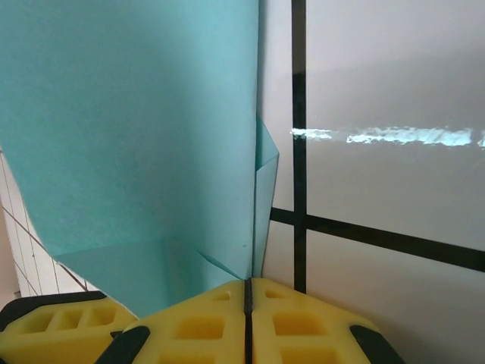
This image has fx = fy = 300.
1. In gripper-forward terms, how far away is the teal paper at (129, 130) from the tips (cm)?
2.1 centimeters
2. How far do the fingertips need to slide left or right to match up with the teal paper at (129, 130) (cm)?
3.7 centimeters to the left
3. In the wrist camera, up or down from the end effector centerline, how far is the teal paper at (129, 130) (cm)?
4.6 centimeters up
